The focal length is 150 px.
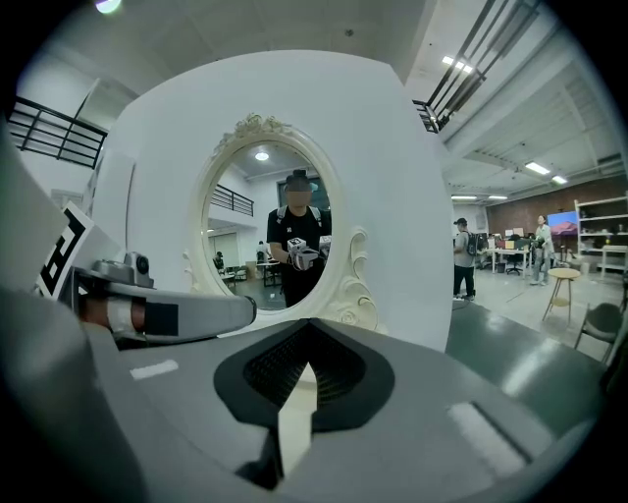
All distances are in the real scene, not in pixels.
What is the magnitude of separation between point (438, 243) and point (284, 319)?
53.9 centimetres

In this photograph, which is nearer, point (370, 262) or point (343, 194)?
point (343, 194)

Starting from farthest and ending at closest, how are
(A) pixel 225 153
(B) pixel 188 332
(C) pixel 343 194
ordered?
1. (A) pixel 225 153
2. (C) pixel 343 194
3. (B) pixel 188 332

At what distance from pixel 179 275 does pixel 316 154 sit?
26.55 inches

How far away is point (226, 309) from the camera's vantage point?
89 mm

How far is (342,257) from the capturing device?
0.369 metres

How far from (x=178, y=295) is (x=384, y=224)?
46.6 cm

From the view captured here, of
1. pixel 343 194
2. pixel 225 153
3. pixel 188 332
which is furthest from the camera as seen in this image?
pixel 225 153

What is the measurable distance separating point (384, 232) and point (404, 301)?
8.99 inches

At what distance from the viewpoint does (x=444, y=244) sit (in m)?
0.398

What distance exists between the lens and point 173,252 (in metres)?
0.490

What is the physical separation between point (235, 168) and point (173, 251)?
433 mm

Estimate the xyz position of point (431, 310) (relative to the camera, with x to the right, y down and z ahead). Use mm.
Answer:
(405, 212, 403)

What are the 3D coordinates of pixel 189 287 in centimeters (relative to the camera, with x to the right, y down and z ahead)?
(-45.9, 14.7, 45.8)

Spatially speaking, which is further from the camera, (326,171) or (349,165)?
(349,165)

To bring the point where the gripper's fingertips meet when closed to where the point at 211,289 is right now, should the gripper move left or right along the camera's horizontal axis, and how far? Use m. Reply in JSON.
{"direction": "left", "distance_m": 0.330}

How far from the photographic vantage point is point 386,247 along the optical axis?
1.368ft

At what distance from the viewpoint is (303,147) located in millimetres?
376

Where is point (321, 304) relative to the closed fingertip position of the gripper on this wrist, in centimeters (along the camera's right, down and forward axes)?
(3.2, 9.5, 27.3)

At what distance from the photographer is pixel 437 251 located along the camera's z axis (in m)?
0.402

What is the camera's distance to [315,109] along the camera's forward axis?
40.4 cm

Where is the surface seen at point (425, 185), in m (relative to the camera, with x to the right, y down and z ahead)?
(0.374, -0.208, 0.399)

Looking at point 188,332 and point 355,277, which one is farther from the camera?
point 355,277

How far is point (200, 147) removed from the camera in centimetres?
46.6

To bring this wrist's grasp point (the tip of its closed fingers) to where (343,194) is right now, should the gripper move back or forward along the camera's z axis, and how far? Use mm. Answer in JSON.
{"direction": "forward", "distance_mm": 258}

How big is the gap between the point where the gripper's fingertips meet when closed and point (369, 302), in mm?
319

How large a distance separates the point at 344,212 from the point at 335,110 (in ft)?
1.264
